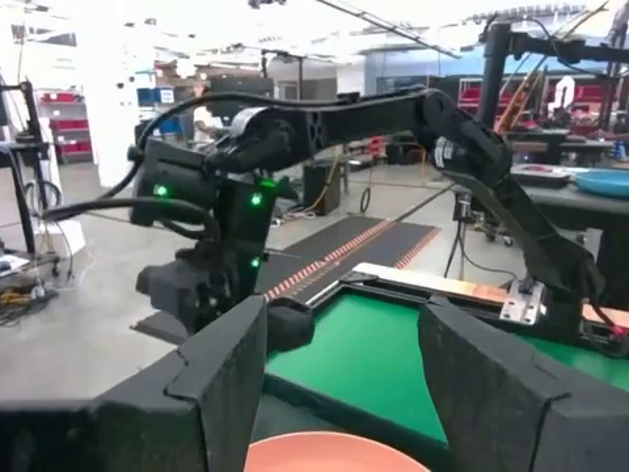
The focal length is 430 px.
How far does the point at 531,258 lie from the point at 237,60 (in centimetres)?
590.1

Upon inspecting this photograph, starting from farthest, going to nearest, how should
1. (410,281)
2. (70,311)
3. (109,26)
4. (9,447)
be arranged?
(109,26)
(70,311)
(410,281)
(9,447)

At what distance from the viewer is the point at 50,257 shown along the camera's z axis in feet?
11.035

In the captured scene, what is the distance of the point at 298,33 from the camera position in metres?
5.649

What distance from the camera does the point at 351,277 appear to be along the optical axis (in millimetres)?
951

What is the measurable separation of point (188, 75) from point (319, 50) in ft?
5.946

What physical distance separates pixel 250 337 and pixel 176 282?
1.011ft

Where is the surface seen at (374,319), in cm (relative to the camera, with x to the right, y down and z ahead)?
(11.1, 15.6, 79.8)

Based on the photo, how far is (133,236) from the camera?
443.5 cm

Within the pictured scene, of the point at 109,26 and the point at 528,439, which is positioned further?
the point at 109,26

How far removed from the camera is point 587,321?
72.5 cm

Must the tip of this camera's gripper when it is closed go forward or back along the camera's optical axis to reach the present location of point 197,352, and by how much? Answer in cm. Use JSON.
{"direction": "back", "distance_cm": 3.6}

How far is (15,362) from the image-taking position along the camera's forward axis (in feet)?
7.321

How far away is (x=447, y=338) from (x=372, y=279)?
0.867 metres

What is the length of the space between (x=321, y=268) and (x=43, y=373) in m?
1.963

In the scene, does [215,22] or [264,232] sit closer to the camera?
[264,232]

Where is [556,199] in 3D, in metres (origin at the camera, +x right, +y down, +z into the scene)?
(0.565, -0.084, 1.003)

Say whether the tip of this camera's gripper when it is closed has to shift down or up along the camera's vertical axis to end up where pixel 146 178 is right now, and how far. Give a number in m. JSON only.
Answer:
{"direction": "up", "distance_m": 0.069}

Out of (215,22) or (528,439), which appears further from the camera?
(215,22)

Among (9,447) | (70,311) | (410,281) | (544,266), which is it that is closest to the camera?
(9,447)

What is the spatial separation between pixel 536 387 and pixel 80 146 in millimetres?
6503

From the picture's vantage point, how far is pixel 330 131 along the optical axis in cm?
41.4

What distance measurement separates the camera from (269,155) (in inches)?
15.26

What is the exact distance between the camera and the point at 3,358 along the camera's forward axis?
7.454 feet

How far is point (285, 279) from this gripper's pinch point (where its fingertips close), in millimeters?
3098

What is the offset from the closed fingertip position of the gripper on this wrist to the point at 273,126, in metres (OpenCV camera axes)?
(-0.045, -0.120, 0.279)

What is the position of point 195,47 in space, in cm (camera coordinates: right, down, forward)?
(-162.1, -256.1, 574.0)
